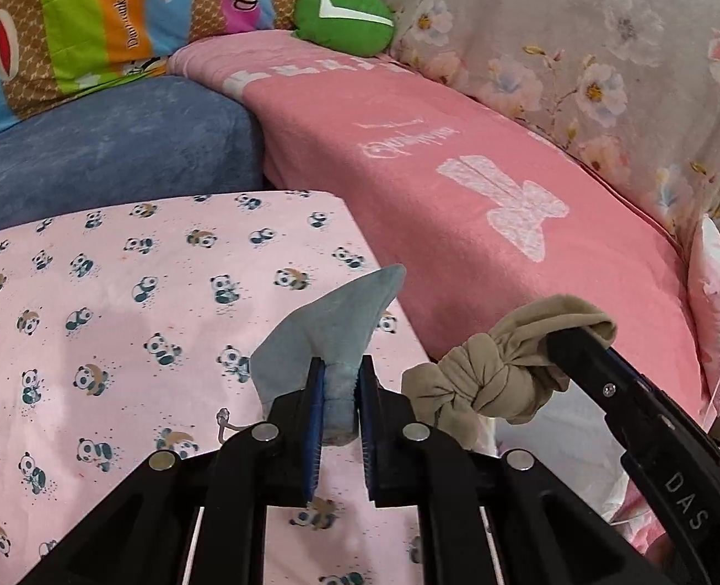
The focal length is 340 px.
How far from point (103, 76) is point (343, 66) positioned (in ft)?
2.10

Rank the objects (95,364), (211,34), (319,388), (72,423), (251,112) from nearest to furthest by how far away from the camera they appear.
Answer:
(319,388)
(72,423)
(95,364)
(251,112)
(211,34)

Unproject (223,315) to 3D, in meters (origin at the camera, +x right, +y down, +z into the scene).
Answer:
(-0.128, 0.022, 0.299)

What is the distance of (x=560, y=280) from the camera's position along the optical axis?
0.41 meters

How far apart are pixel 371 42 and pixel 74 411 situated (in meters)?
1.22

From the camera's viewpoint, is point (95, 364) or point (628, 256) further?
point (628, 256)

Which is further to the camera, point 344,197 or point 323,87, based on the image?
point 323,87

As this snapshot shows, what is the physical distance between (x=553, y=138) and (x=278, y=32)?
916 millimetres

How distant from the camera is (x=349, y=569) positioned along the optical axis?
0.630 feet

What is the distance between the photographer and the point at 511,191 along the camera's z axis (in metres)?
0.53

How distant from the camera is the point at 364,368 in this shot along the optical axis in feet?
0.38

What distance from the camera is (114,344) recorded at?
9.64 inches

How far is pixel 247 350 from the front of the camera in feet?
0.94

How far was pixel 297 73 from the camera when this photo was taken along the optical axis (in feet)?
2.15

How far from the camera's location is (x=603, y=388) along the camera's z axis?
3.59 inches

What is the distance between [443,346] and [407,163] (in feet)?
0.94

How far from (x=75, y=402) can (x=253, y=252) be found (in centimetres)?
24.2

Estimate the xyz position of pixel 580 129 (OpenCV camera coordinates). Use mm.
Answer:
(635, -455, 735)

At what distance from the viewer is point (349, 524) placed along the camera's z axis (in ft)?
0.70

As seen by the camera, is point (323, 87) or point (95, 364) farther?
point (323, 87)

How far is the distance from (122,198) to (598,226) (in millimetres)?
909

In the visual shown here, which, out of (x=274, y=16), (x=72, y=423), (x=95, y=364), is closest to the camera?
(x=72, y=423)

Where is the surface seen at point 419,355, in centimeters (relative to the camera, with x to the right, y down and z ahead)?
(6.0, 6.3, 33.1)
